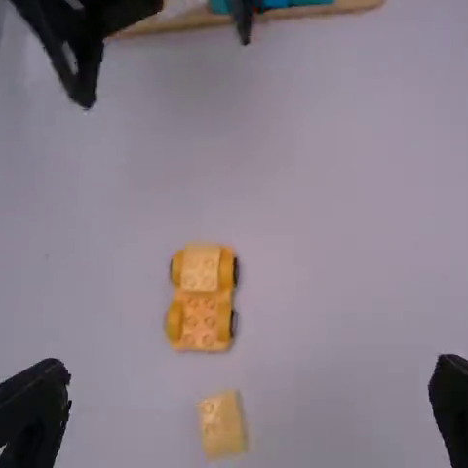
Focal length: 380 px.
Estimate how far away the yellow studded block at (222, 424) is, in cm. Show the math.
True size ≈ 3.6 cm
Edge pixels: (201, 428), (244, 421)
Apparent size = √((244 − 201)² + (428 − 421)²) = 44 px
Distance = focal length × true size ÷ apparent size = 380 × 3.6 ÷ 44 = 31.1 cm
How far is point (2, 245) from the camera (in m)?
0.392
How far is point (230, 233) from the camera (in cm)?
38.6
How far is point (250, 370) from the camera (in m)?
0.343
